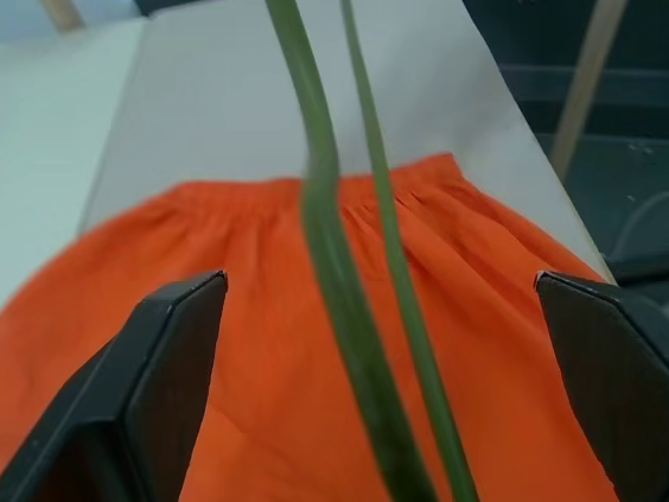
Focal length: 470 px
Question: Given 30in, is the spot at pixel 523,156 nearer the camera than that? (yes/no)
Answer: yes

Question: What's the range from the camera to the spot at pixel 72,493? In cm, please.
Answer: 5.7cm

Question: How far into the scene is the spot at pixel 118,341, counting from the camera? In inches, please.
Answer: 2.7in

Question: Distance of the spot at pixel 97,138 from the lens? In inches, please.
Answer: 18.0in

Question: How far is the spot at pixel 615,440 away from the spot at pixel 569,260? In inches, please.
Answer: 8.5in

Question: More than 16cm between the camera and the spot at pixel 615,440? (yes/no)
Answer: no

